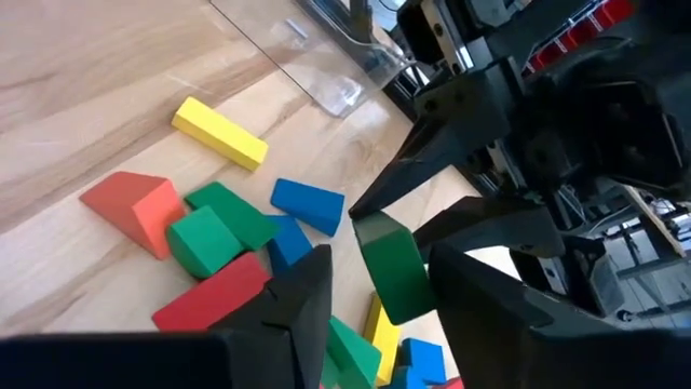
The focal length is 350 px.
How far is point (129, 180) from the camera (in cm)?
21.2
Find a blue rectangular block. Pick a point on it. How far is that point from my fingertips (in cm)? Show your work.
Where the fingertips would meet: pixel (383, 256), depth ≈ 10.9 cm
Blue rectangular block: pixel (310, 203), depth ≈ 30.1 cm
Ahead = object depth − fingertip depth = 30.1 − 10.9 = 19.2 cm
Right of the fingertips ≈ -4.3 cm
Down from the fingertips ≈ -1.2 cm
Straight-line distance = √(ahead² + right² + down²) = √(19.2² + (-4.3)² + (-1.2)²) = 19.7 cm
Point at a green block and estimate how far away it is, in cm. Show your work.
Position in the image: (251, 226)
Edges: (198, 189), (267, 241)
Size in the image = √((267 − 198)² + (241 − 189)²) = 86 px
Real size ≈ 6.2 cm
Depth = focal length × real size ÷ size in the image = 350 × 6.2 ÷ 86 = 25.2 cm
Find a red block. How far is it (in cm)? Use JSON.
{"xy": [233, 285], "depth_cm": 21.5}
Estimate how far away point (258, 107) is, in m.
0.34
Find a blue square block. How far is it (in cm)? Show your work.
Position in the image: (288, 246)
Edges: (267, 247), (307, 238)
Size in the image = √((307 − 267)² + (247 − 238)²) = 41 px
Real size ≈ 3.1 cm
Depth = focal length × real size ÷ size in the image = 350 × 3.1 ÷ 41 = 26.5 cm
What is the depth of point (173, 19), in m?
0.32
